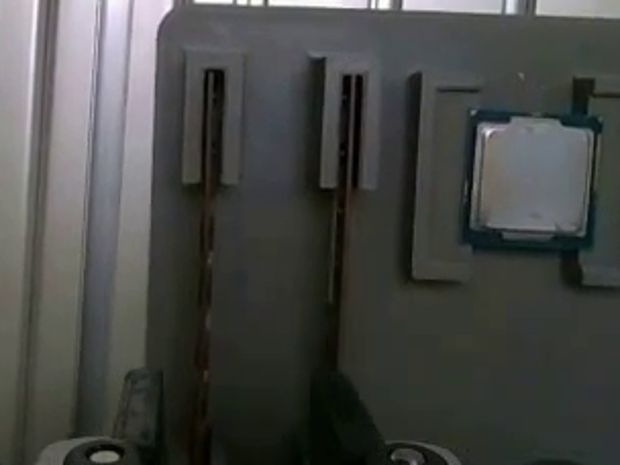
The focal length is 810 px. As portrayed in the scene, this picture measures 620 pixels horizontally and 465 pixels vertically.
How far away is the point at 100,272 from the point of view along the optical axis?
0.777ft

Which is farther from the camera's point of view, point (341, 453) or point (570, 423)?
point (570, 423)

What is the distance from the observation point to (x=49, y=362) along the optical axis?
239 millimetres

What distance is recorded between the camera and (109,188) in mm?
233

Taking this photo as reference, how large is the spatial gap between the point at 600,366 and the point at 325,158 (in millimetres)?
104

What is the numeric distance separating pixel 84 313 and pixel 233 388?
49 mm

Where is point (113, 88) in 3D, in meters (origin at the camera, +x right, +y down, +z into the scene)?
(-0.057, -0.042, 0.228)

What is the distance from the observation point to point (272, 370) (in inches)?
9.43

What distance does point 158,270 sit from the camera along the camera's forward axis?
0.23m

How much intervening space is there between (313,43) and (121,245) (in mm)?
81

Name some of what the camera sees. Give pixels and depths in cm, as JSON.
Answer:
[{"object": "flat grey plastic tray", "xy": [547, 362], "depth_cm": 25.0}, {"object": "ram", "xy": [209, 241], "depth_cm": 22.9}, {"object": "square silver processor chip", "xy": [531, 178], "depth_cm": 22.9}]

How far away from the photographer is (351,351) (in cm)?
24.1

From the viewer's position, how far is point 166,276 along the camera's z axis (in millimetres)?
232

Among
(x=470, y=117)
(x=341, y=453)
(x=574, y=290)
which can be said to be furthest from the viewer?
(x=574, y=290)

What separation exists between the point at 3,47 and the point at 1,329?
0.08 m

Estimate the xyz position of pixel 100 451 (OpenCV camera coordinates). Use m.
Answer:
(-0.030, 0.032, 0.116)

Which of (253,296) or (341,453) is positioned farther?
(253,296)

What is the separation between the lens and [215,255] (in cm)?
23.2
